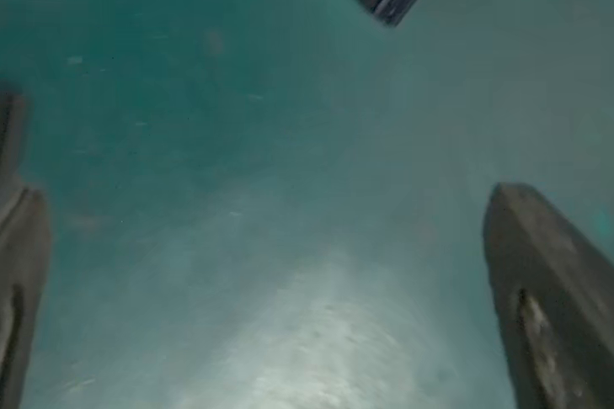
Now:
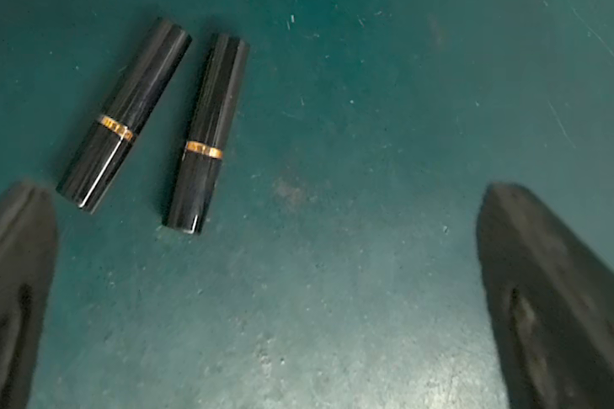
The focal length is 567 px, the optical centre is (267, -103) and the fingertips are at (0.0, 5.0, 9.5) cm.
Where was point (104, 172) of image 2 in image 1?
out of view
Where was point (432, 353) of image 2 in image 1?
[229, 327]
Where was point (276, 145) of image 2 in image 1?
[66, 183]
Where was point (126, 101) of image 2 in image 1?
out of view
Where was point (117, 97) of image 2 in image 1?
out of view
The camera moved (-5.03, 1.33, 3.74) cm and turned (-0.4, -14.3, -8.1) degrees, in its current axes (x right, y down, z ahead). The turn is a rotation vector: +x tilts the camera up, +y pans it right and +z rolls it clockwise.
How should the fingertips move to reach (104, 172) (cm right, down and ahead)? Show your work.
Same point in image 1: out of view, so can't triangulate
Depth ~ 23.7 cm
Right of the camera ~ -6.8 cm
Down from the camera ~ 10.8 cm
From the fingertips = (right, down, depth) - fingertips = (-6.8, 10.8, 23.7) - (0.0, 5.0, 9.5) = (-6.8, 5.8, 14.2) cm
Would the fingertips close on that exact spot? no
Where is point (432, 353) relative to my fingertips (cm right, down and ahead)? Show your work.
Same point in image 1: (229, 327)
Lens distortion: small
Corrected for the turn = (229, 327) rotated by (0.4, 14.3, 8.1) degrees = (311, 322)
Disparity in x = 311 - 432 = -121 px
Pixels from centre = 311 - 267 = 44 px
Depth = (focal length * move right - pixels from centre * move ahead) / disparity = (567 * (-5.03) - 44 * 3.74) / (-121) = (-2852.01 - 164.56) / (-121) = -3016.57 / (-121) = 24.9 cm
Right of the camera ~ 7.3 cm
Down from the camera ~ 18.8 cm
From the fingertips = (right, down, depth) - fingertips = (7.3, 18.8, 24.9) - (0.0, 5.0, 9.5) = (7.3, 13.8, 15.4) cm
Would the fingertips close on that exact spot? no
